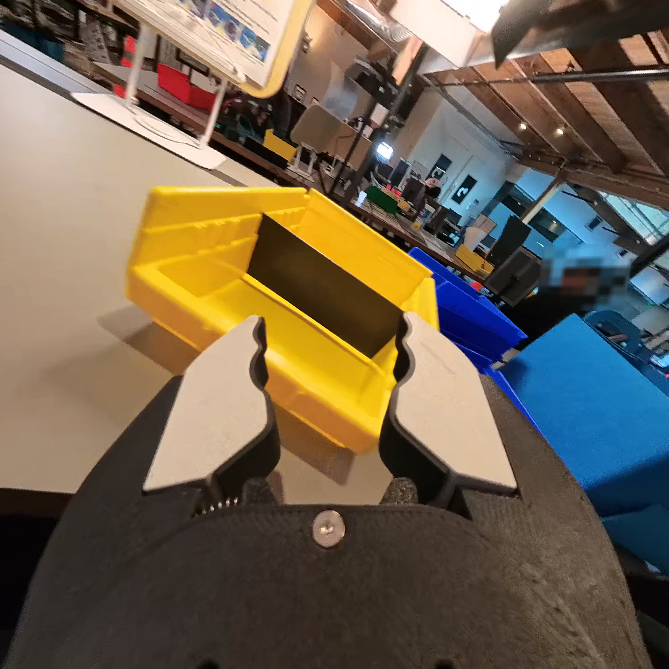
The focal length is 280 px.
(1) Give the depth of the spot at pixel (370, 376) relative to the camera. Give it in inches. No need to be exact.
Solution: I'd estimate 12 inches.
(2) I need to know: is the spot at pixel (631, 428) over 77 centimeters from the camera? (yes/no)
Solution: no
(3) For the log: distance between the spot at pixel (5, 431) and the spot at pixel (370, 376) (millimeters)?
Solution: Somewhere around 259 millimeters.
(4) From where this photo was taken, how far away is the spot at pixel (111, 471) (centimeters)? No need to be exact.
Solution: The camera is 6 centimeters from the spot at pixel (111, 471).
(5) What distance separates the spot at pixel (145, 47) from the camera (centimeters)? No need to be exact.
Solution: The depth is 52 centimeters.
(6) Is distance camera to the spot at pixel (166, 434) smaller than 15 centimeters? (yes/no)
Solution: yes
